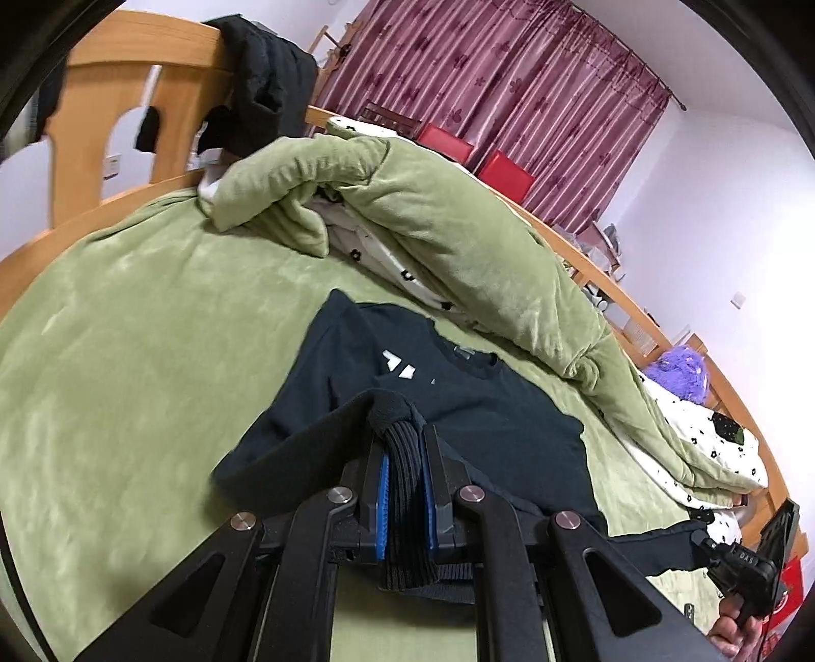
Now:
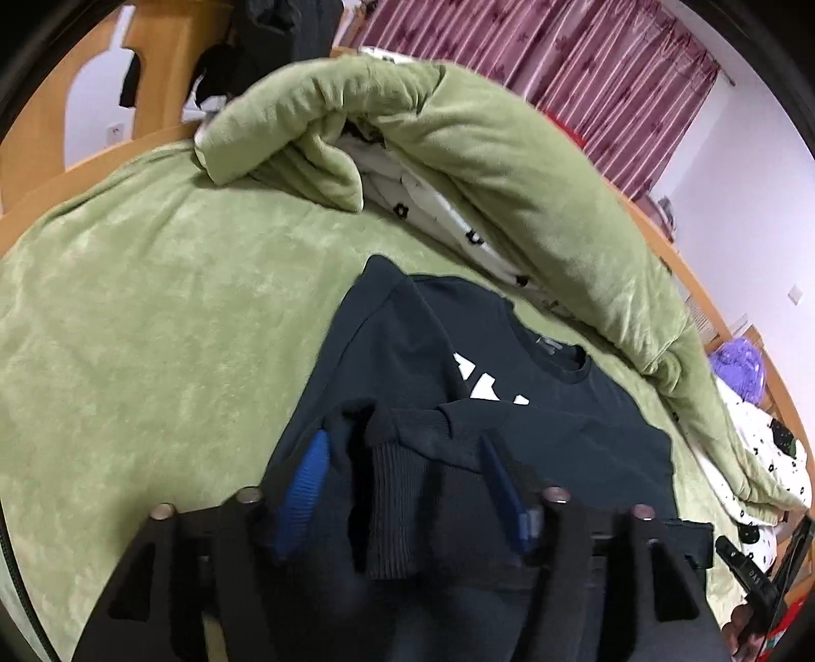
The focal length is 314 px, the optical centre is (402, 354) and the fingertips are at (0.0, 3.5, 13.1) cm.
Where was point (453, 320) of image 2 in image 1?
[386, 333]
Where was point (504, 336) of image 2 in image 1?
[425, 344]
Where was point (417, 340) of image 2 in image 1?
[360, 343]
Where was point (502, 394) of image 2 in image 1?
[421, 379]
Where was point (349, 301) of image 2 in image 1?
[317, 318]
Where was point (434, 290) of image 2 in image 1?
[374, 313]
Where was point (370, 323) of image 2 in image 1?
[330, 332]
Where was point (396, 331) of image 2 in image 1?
[346, 338]
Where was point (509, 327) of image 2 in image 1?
[430, 338]
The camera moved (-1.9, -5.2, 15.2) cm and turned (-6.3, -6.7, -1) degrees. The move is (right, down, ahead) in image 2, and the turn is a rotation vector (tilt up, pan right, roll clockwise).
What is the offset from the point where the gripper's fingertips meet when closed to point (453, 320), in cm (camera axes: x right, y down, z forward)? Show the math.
In image 1: (386, 333)
Lens distortion: small
Corrected for the turn = (386, 333) rotated by (6.3, 6.7, 1) degrees = (424, 298)
Disparity in x = 424 − 453 = -29 px
Pixels from centre = 424 − 402 = 22 px
Depth = (focal length × move right − pixels from centre × move ahead) / disparity = (314 × (-1.9) − 22 × 15.2) / (-29) = (-596.6 − 334.4) / (-29) = -931 / (-29) = 32.1 cm
Right of the camera = (x − centre x) × depth / focal length = (453 − 402) × 32.1 / 314 = 5.2 cm
Down from the camera = (y − centre y) × depth / focal length = (320 − 354) × 32.1 / 314 = -3.5 cm
Offset = (right, down, depth) − fingertips = (5.2, -3.5, 32.1) − (0.0, 3.5, 13.1) = (5.2, -7.0, 19.0) cm
Between the fingers? no
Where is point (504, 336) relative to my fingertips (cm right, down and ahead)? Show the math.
In image 1: (425, 344)
Lens distortion: too large to triangulate
Estimated depth ≈ 34.3 cm
Right of the camera ≈ 11.5 cm
Down from the camera ≈ -2.1 cm
Offset = (right, down, depth) − fingertips = (11.5, -2.1, 34.3) − (0.0, 3.5, 13.1) = (11.5, -5.6, 21.2) cm
Between the fingers? no
